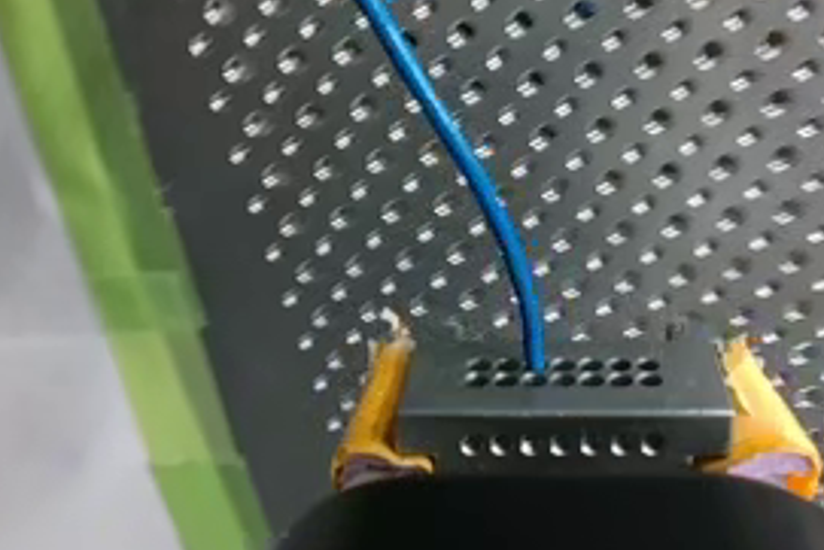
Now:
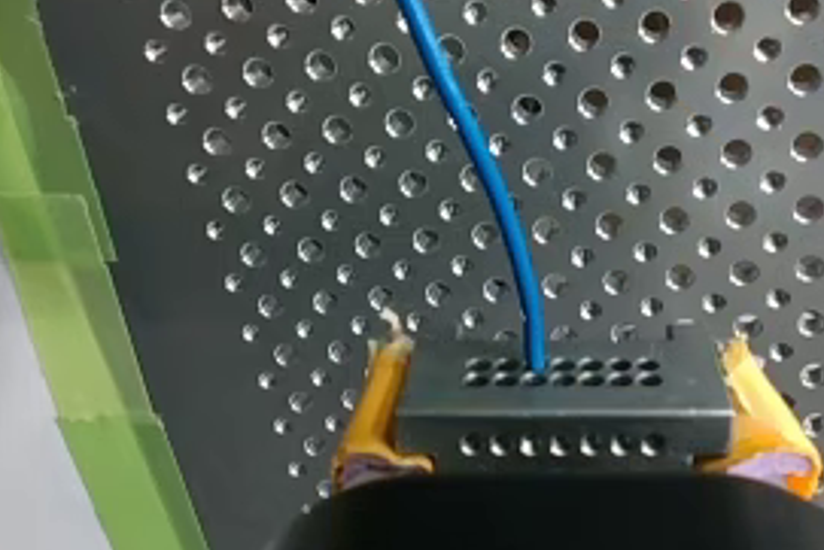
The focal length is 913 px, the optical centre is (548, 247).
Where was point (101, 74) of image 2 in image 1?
[194, 172]
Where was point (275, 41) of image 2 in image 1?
[342, 138]
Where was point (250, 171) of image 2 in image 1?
[321, 245]
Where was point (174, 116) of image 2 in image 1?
[256, 204]
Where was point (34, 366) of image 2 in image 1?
[129, 419]
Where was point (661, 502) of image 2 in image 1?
on the gripper
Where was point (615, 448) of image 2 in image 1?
moved
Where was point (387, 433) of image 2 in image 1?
on the gripper
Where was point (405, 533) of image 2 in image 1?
on the gripper
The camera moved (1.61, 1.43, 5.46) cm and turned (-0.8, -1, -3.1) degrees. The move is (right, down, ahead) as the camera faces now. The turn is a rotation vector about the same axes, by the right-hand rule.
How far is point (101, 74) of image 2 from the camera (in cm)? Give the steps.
Match in image 1: (194, 172)
Lens distortion: small
With the camera's turn undone = (194, 172) rotated by (0.8, 1, 3.1) degrees = (217, 141)
Parallax in x = 217 − 101 = 116 px
Pixels from centre = 217 − 548 = -331 px
Depth = (focal length × move right − pixels from centre × move ahead) ÷ parallax = (913 × 1.61 − (-331) × 5.46) ÷ 116 = (1469.93 − (-1807.26)) ÷ 116 = 3277.19 ÷ 116 = 28.3 cm
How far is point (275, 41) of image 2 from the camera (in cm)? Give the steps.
Match in image 1: (342, 138)
Lens distortion: small
With the camera's turn undone = (342, 138) rotated by (0.8, 1, 3.1) degrees = (365, 115)
Parallax in x = 365 − 275 = 90 px
Pixels from centre = 365 − 548 = -183 px
Depth = (focal length × move right − pixels from centre × move ahead) ÷ parallax = (913 × 1.61 − (-183) × 5.46) ÷ 90 = (1469.93 − (-999.18)) ÷ 90 = 2469.11 ÷ 90 = 27.4 cm
